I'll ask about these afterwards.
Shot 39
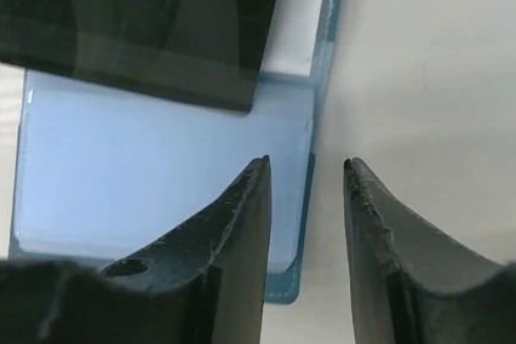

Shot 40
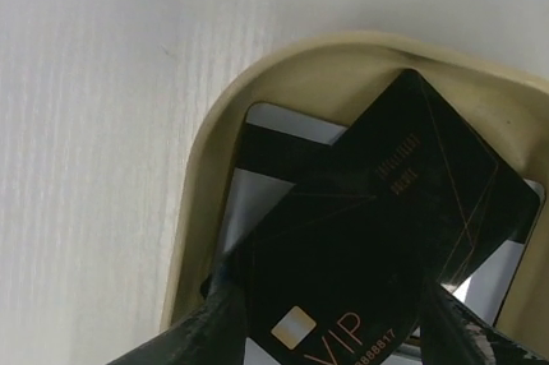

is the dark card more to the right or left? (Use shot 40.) right
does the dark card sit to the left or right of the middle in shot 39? left
